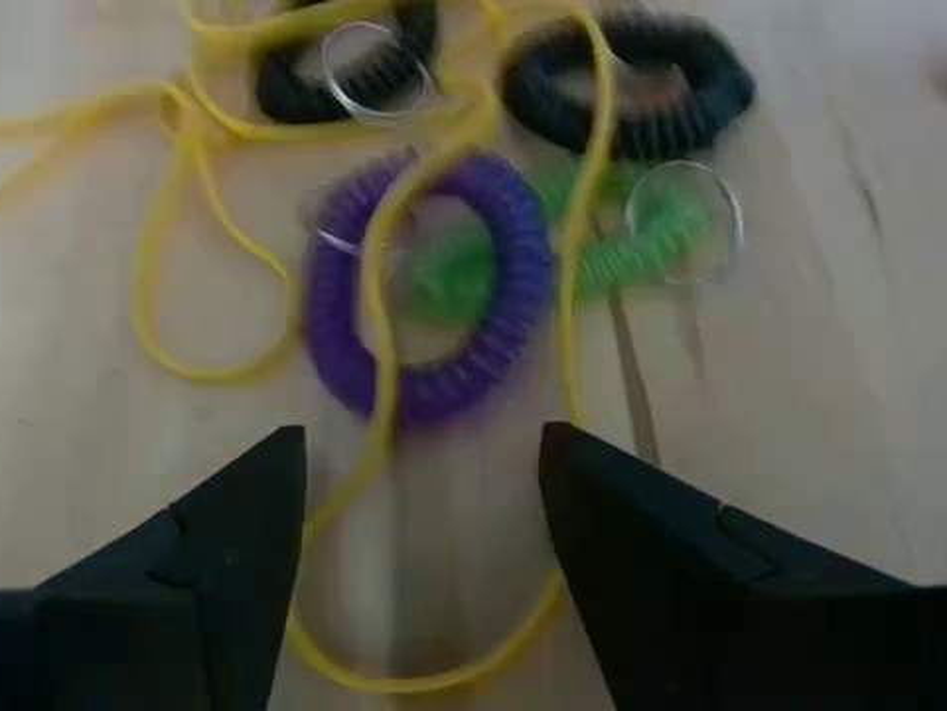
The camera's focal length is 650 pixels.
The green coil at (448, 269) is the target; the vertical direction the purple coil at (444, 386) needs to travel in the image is up.
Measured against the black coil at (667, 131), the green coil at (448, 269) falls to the left in the image.
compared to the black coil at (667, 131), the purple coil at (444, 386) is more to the left in this shot.
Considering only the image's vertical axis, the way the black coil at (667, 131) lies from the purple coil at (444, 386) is up.
